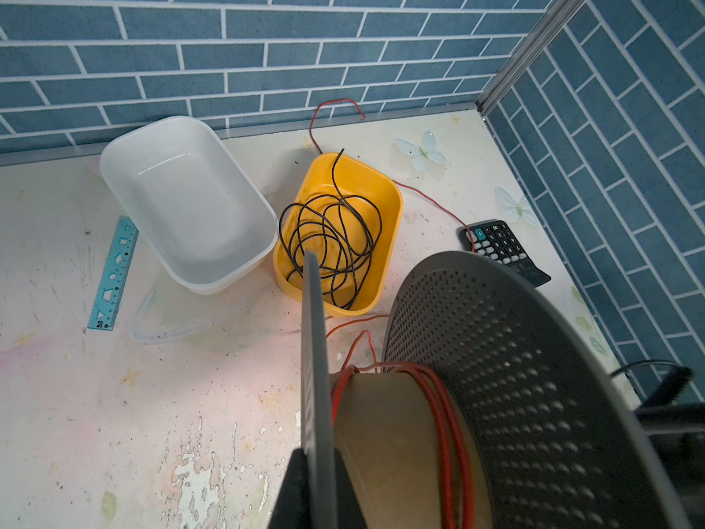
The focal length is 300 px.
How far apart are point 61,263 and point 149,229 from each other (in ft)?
0.413

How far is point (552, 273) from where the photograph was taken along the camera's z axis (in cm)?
67.3

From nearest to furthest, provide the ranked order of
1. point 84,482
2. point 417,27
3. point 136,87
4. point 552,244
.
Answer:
1. point 84,482
2. point 136,87
3. point 417,27
4. point 552,244

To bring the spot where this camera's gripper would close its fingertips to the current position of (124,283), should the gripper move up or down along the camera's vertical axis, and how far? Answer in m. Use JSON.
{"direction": "up", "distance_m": 0.034}

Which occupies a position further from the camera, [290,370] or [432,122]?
[432,122]

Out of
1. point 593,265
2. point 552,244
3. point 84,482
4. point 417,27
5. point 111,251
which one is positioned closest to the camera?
point 84,482

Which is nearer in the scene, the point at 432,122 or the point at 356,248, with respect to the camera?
the point at 356,248

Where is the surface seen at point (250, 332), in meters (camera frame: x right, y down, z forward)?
(-0.152, 0.094, 0.414)

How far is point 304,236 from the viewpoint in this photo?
0.495m

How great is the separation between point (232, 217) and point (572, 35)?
73.4 cm

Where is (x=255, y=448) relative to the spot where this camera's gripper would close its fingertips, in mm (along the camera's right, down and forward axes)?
(-116, 169, 275)

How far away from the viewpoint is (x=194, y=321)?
0.393 meters

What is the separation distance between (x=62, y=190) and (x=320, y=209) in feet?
1.283

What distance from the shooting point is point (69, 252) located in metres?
0.367

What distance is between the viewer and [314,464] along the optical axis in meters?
0.064

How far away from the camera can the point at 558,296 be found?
0.656 metres

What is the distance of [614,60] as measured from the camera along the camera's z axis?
0.632 meters

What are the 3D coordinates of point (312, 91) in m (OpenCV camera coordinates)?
(-0.081, -0.299, 0.574)

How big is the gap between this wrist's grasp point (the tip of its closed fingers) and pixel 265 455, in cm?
34.4

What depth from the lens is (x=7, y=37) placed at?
1.014 ft

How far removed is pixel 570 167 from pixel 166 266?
80.7 centimetres

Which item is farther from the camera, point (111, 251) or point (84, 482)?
point (111, 251)

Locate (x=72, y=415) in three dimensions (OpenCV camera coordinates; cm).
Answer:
(-34.0, 16.9, 30.5)

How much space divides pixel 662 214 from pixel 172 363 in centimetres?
84.4

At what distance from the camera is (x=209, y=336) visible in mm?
392

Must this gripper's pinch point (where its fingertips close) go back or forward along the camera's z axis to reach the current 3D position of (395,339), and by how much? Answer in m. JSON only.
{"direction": "forward", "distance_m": 0.109}

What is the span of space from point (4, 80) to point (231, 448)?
1.721 feet
